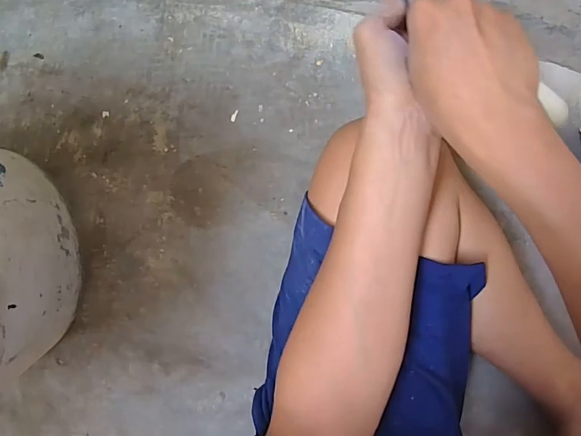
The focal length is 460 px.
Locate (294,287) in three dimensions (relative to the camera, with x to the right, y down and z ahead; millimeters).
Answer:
(3, 59, 390)

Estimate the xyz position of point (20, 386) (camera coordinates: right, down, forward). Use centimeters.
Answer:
(-37.0, 22.4, 51.0)

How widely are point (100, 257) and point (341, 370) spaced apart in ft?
1.027

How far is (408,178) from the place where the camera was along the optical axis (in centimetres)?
31.4

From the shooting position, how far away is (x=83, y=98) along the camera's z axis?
0.481m

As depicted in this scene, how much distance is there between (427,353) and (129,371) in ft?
1.138

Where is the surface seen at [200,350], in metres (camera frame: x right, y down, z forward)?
(-0.104, 0.149, 0.500)

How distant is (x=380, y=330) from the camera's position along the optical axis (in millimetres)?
320

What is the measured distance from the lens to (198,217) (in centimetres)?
48.3

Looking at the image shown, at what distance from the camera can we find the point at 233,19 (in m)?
0.469

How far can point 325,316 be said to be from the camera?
329 mm

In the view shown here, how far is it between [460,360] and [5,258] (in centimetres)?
41.9

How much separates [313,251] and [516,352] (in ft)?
0.826

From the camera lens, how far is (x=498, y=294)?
40.4cm

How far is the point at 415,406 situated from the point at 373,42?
0.309 m

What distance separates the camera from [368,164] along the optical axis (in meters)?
0.322

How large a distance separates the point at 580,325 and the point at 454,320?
5.61 inches

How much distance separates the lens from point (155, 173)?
0.483 meters
